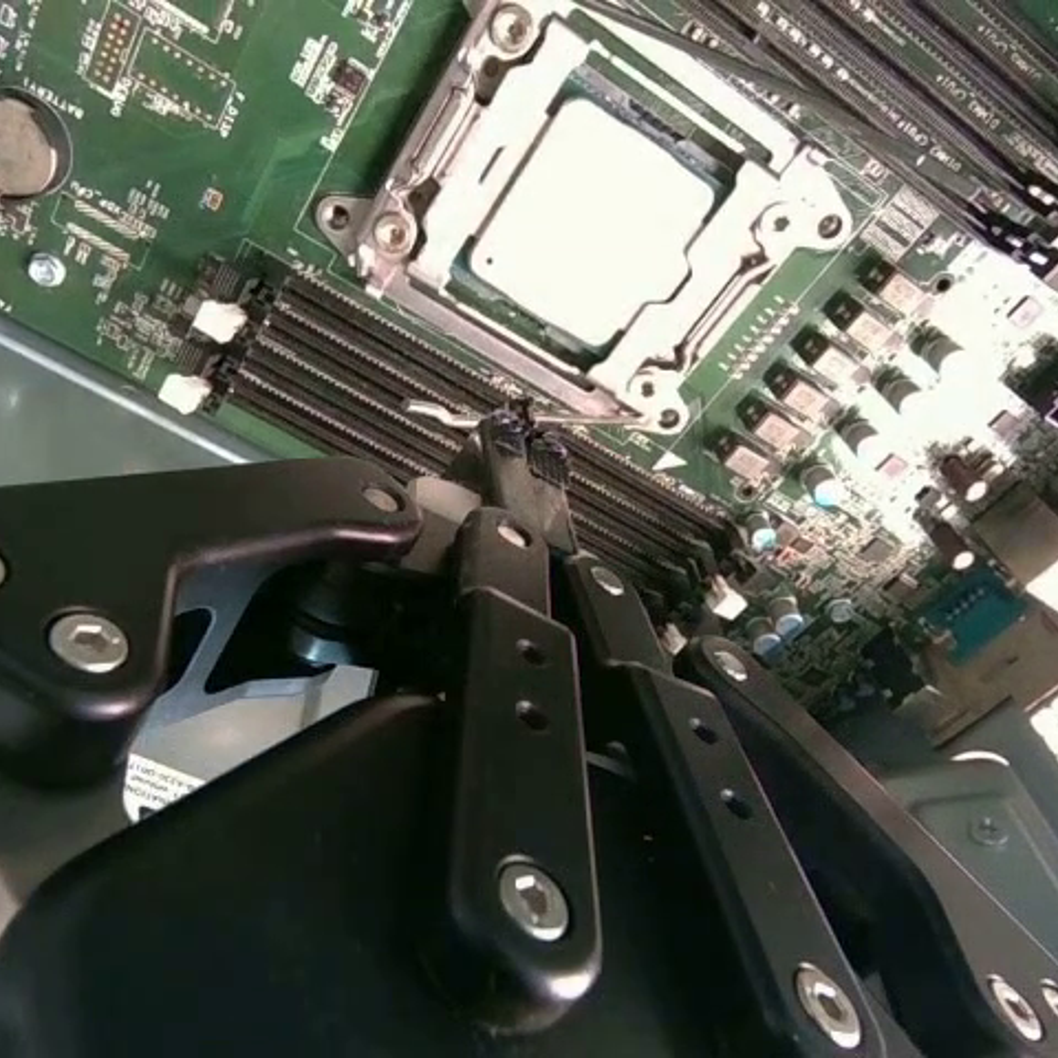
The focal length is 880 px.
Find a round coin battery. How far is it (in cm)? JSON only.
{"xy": [12, 137], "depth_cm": 18.0}
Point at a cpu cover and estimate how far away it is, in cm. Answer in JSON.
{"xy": [426, 210], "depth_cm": 18.8}
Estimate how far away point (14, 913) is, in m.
0.061
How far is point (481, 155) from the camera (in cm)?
17.9
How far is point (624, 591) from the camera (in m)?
0.126
